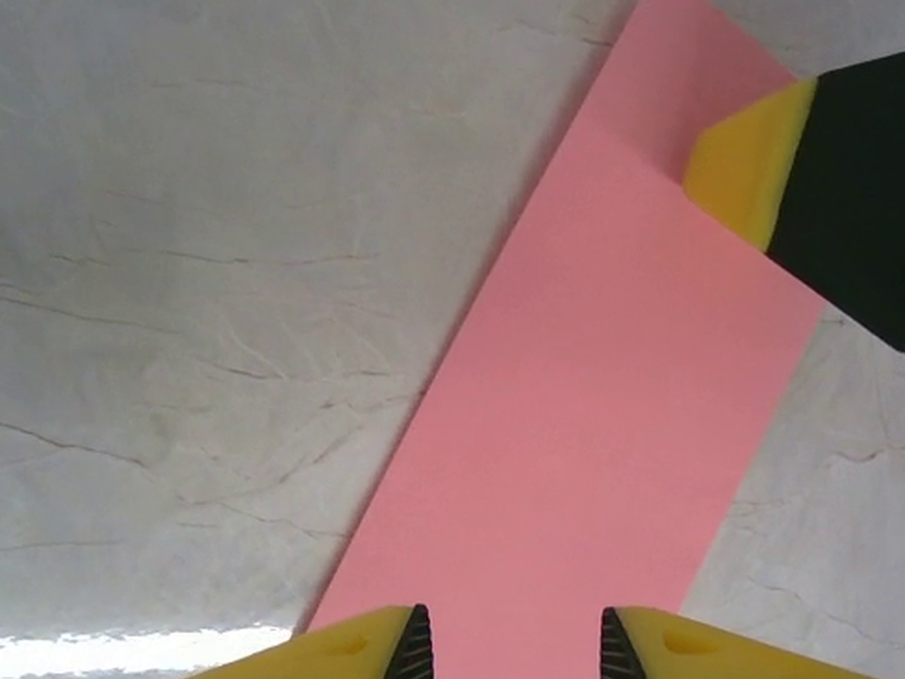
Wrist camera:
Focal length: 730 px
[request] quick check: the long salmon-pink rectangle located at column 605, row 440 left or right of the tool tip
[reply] right
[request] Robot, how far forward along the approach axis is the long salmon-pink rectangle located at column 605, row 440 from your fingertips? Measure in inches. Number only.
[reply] 4
